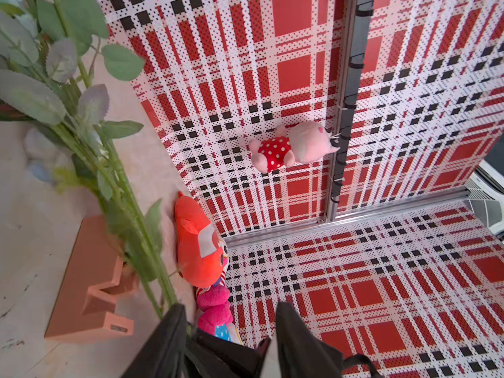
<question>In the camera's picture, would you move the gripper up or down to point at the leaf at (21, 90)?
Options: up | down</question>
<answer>up</answer>
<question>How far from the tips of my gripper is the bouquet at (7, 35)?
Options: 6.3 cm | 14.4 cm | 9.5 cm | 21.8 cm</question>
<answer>21.8 cm</answer>
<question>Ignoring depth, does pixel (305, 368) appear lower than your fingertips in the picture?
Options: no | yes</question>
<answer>yes</answer>
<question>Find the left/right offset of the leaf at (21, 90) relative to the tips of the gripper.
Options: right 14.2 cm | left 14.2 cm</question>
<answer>left 14.2 cm</answer>
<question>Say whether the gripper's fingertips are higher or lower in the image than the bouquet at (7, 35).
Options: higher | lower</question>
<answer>lower</answer>
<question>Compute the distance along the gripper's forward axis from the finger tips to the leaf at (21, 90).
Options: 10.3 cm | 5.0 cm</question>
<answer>10.3 cm</answer>
